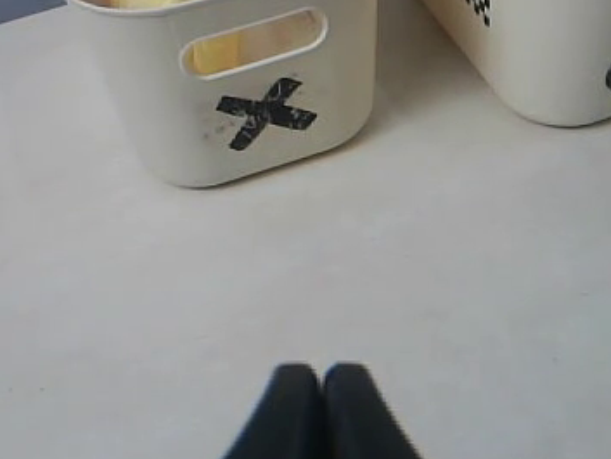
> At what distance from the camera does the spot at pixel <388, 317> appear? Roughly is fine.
The camera is separated from the spot at pixel <388, 317> by 0.45 m.
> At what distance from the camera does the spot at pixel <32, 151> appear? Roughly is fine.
The camera is separated from the spot at pixel <32, 151> by 0.56 m.
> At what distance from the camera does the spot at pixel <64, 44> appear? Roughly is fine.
The camera is separated from the spot at pixel <64, 44> by 0.63 m.
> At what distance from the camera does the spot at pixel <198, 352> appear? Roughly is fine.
The camera is separated from the spot at pixel <198, 352> by 0.45 m.
